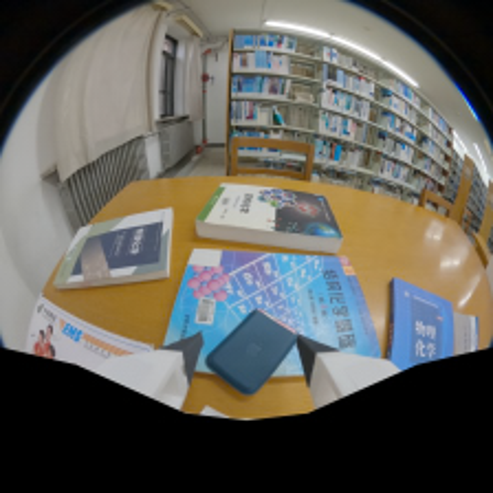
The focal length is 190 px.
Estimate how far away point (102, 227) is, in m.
0.34
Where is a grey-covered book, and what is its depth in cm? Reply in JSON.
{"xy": [115, 249], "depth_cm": 28.8}
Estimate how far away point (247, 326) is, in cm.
19.9
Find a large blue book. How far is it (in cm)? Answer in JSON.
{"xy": [276, 296], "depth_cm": 24.0}
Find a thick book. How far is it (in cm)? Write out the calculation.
Position in the image: (269, 216)
Edges: (202, 208), (338, 225)
Span in the image = sqrt((338 - 202)^2 + (225 - 208)^2) = 137 px
Actual span: about 26.1 cm
Depth = focal length * actual span / span in the image = 190 * 26.1 / 137 = 36.2 cm
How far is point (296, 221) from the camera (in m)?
0.34
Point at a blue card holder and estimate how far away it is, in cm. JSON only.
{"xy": [252, 351], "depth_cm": 17.8}
